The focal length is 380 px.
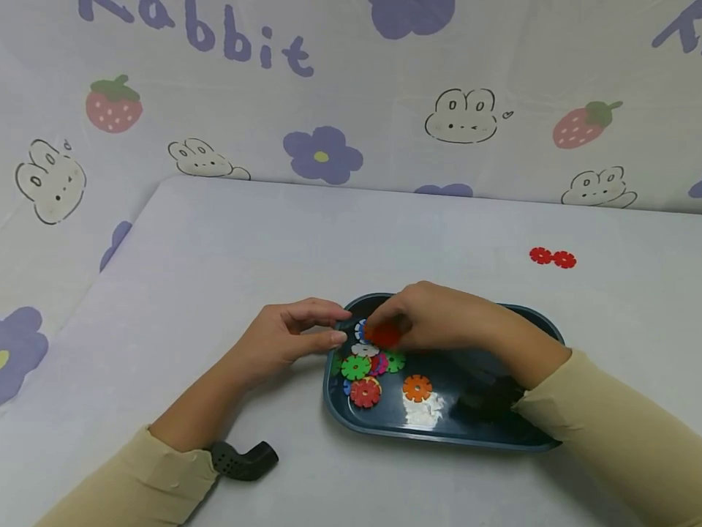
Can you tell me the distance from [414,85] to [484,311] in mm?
326

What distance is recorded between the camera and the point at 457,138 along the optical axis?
1.689 feet

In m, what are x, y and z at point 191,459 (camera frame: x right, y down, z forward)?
(-0.137, 0.190, 0.350)

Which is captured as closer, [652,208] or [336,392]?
[336,392]

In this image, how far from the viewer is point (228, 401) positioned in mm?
384

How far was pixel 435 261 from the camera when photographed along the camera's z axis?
21.30 inches

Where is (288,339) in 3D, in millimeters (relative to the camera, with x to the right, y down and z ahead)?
(-61, 84, 389)

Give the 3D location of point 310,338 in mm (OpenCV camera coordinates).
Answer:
(-39, 83, 391)

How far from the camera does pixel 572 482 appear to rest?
14.27 inches

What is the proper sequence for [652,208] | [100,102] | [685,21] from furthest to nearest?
[652,208], [100,102], [685,21]

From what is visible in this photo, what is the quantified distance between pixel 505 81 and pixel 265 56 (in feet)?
0.943

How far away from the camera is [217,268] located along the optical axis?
57.9 centimetres

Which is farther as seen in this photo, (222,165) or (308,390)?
(222,165)

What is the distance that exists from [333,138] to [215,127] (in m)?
0.174

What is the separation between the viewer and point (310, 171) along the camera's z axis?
61.7cm

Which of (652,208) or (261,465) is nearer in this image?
(261,465)

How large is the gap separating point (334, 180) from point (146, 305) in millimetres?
334

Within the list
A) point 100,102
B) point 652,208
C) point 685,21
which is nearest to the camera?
point 685,21

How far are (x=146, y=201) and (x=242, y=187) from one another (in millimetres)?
144

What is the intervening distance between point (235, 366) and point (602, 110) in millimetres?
540

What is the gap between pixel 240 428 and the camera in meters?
0.412

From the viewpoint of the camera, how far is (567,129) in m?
0.476

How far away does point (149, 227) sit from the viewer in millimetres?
609
